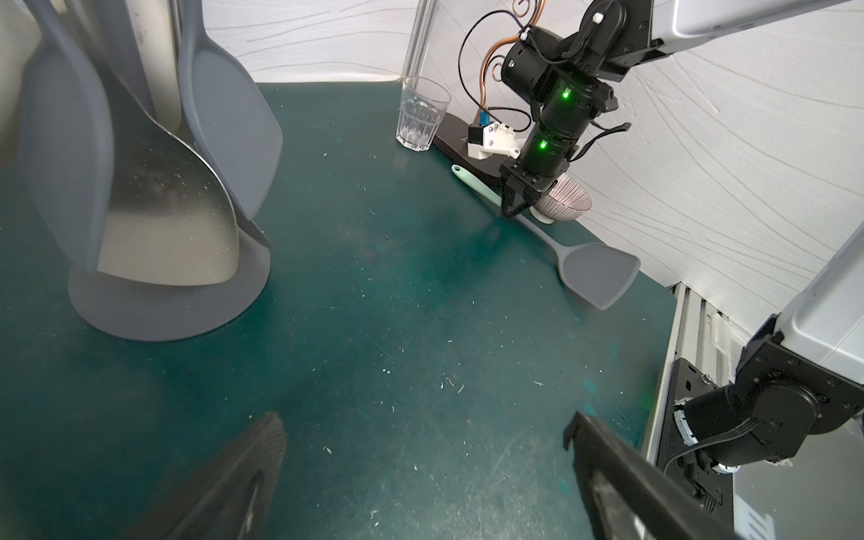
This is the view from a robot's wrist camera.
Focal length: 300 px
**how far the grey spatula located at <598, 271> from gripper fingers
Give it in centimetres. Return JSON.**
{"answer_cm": 42.2}

